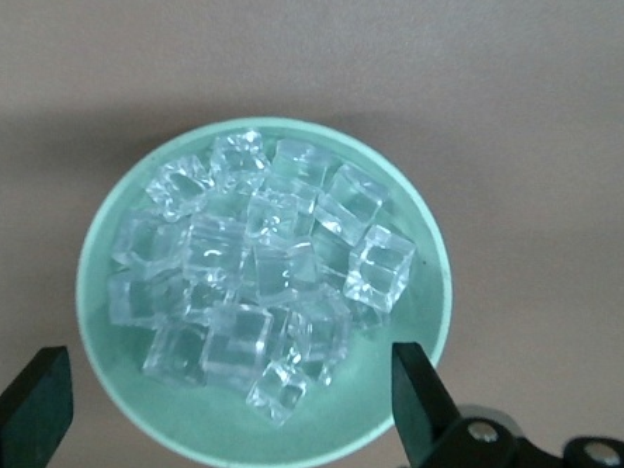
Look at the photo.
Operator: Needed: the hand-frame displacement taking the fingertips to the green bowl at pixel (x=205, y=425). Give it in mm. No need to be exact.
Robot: To get to the green bowl: 13mm to the left, 52mm down and 45mm forward.
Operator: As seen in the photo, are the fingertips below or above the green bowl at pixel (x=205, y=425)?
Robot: The fingertips appear above the green bowl at pixel (x=205, y=425) in the photo.
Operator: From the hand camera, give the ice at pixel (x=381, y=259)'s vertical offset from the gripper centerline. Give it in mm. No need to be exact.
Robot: Roughly 15mm up.
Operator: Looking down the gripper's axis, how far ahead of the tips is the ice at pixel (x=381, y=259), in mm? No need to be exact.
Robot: The ice at pixel (x=381, y=259): 48mm.
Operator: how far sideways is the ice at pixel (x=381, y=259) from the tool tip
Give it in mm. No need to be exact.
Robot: Looks like 55mm to the right.
